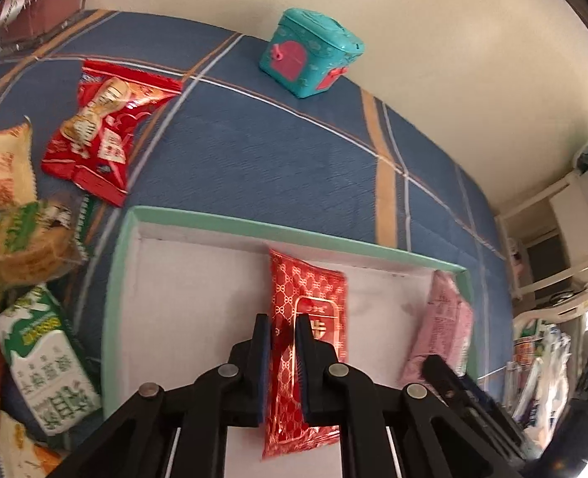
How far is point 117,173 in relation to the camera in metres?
0.115

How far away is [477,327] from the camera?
0.786 feet

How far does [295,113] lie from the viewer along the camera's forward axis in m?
0.221

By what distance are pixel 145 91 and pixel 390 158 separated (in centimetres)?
24.5

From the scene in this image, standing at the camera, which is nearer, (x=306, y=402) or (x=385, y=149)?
(x=306, y=402)

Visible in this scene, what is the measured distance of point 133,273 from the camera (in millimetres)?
107

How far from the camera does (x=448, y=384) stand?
116mm

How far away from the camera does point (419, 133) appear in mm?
365

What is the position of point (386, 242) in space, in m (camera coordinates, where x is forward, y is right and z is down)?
(0.206, 0.078, 0.002)

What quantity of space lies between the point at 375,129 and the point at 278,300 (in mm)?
253

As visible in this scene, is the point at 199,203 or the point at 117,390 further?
the point at 199,203

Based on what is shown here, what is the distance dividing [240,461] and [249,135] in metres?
0.212

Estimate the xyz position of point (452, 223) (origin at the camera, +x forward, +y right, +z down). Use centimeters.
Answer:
(28.5, 20.5, -2.2)

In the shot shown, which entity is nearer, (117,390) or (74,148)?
(117,390)

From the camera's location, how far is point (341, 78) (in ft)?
1.024

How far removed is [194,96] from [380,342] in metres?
0.235

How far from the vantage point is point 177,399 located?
0.199 feet

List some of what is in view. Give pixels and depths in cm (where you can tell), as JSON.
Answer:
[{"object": "green-and-white packet", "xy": [49, 357]}, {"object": "pink packet", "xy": [445, 324], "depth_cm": 15.7}, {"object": "red peanut bag", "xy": [103, 128], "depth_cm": 10.2}, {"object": "teal toy box", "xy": [311, 51], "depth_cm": 19.2}, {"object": "shallow green-rimmed tray", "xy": [124, 262], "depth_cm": 9.4}, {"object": "red patterned snack packet", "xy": [311, 303], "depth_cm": 13.1}]
